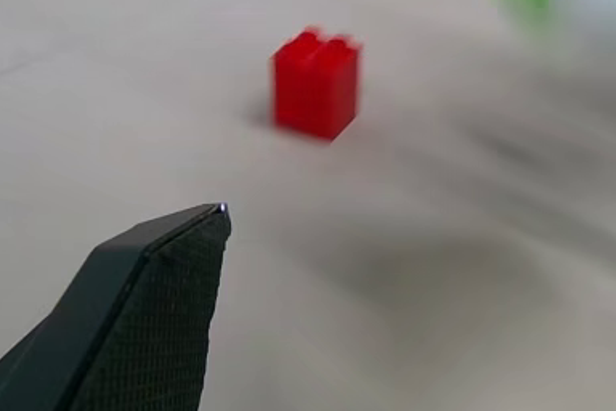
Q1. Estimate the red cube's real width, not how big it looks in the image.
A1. about 3.8 cm

